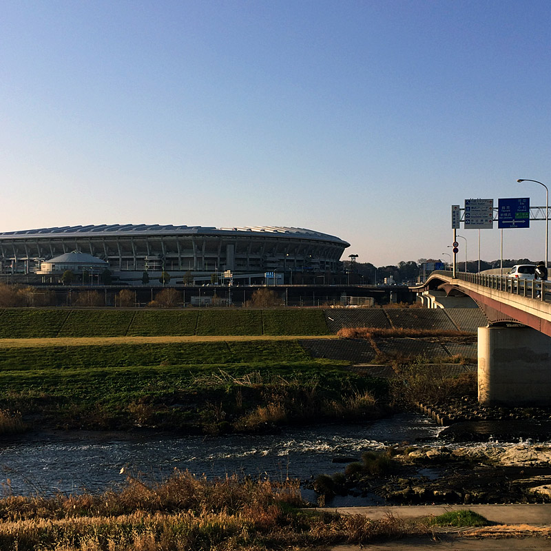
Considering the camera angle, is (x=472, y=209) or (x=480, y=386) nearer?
(x=480, y=386)

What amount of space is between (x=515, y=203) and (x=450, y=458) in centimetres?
3367

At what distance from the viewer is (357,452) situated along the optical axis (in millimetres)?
24828

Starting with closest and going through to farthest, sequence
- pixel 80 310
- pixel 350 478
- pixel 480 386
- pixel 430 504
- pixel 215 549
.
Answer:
pixel 215 549 → pixel 430 504 → pixel 350 478 → pixel 480 386 → pixel 80 310

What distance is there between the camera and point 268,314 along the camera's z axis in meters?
68.6

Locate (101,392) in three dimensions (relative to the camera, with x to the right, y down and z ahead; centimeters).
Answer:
(-1050, 709, 3494)

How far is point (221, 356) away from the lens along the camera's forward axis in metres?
47.9

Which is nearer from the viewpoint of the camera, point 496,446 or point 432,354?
point 496,446

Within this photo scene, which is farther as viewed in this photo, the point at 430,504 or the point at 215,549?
the point at 430,504

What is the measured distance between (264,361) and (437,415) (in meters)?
17.9

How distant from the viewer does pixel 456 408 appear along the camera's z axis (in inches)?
1280

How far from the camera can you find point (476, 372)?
129 feet

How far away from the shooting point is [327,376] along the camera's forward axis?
38.6 metres

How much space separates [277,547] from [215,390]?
2211 centimetres

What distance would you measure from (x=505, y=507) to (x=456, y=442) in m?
10.7

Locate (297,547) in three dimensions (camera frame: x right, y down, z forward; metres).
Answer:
(0.45, 5.59, 11.91)

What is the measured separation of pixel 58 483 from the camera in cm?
2106

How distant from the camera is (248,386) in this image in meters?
34.0

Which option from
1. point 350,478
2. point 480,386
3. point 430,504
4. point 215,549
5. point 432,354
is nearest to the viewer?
point 215,549

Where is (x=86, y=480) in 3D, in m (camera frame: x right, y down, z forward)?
(-7.03, 7.62, 21.52)

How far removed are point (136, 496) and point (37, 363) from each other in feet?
105

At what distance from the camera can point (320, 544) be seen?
12133 millimetres

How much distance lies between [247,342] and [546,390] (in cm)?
2578
